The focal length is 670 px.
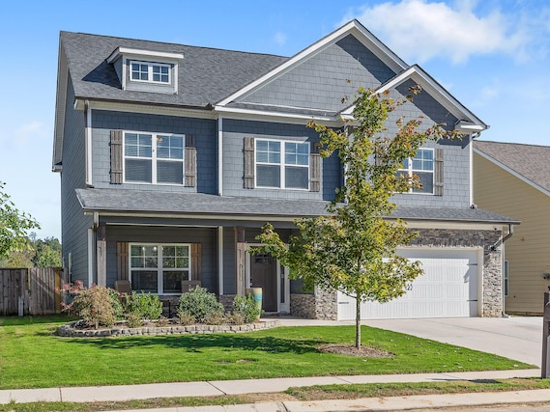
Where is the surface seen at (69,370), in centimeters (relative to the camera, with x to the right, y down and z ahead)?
(-340, 271, 1105)

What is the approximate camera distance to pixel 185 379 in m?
10.6

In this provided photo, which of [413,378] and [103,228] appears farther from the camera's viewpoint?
[103,228]

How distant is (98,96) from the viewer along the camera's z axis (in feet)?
64.0

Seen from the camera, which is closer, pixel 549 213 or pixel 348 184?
pixel 348 184

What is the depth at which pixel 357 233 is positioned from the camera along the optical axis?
13.4 metres

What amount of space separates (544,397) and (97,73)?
16.1m

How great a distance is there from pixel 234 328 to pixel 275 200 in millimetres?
5603

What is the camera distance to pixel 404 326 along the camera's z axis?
61.9 feet

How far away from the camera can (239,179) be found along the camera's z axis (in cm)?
2100

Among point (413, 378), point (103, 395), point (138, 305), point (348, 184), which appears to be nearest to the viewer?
point (103, 395)

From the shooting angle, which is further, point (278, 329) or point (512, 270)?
point (512, 270)

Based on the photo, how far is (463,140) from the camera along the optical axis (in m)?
23.5

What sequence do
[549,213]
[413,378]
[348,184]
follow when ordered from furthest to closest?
1. [549,213]
2. [348,184]
3. [413,378]

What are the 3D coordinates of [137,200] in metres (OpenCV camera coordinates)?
(-3.84, -0.16, 18.79)

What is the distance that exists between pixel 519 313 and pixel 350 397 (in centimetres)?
1984

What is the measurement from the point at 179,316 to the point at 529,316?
13124 mm

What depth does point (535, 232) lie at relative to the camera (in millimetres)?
27035

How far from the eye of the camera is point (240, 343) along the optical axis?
1444 centimetres

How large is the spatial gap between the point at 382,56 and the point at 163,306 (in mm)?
11377

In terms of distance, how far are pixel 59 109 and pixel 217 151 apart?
896 cm

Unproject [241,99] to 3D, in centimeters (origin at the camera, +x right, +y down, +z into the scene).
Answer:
(-107, -335, 2121)

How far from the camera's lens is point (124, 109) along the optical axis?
1993 centimetres
